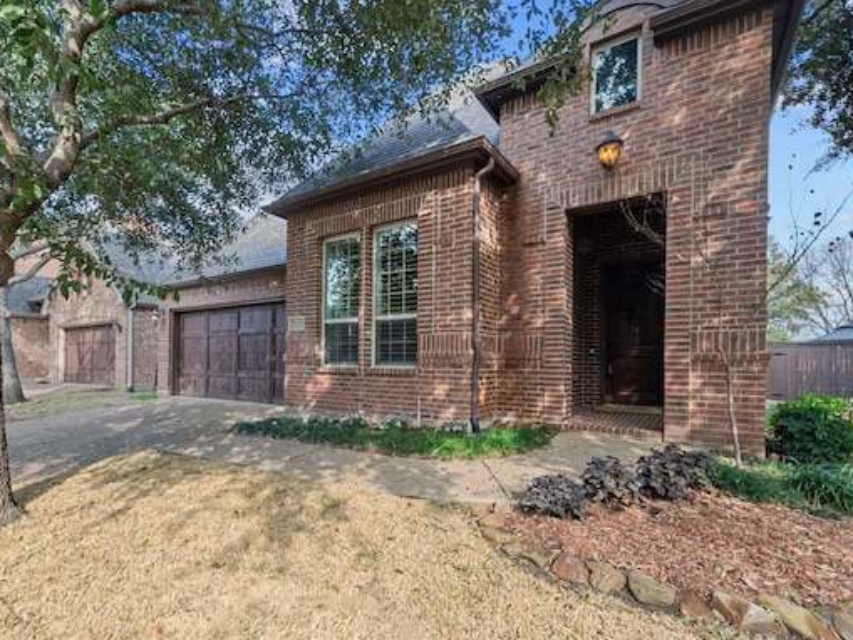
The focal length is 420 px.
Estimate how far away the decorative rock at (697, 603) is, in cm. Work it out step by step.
Edges: (679, 610), (712, 610)
True span: about 15.6 cm
Span in the image = 712 - 679 = 33 px
Distance = focal length * true span / span in the image = 420 * 15.6 / 33 = 198.5 cm
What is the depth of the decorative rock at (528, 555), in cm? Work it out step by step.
Edges: (502, 543), (553, 562)
True span: about 32.5 cm
Span in the image = sqrt((553 - 502)^2 + (562 - 543)^2) = 54 px
Distance = focal length * true span / span in the image = 420 * 32.5 / 54 = 252.8 cm
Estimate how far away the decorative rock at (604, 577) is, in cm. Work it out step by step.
Edges: (588, 578), (626, 578)
True span: about 19.7 cm
Span in the image = 626 - 588 = 38 px
Distance = focal length * true span / span in the image = 420 * 19.7 / 38 = 217.7 cm
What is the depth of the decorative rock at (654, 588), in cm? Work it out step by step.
Edges: (627, 582), (676, 602)
True span: about 26.1 cm
Span in the image = sqrt((676 - 627)^2 + (602 - 582)^2) = 53 px
Distance = focal length * true span / span in the image = 420 * 26.1 / 53 = 206.8 cm
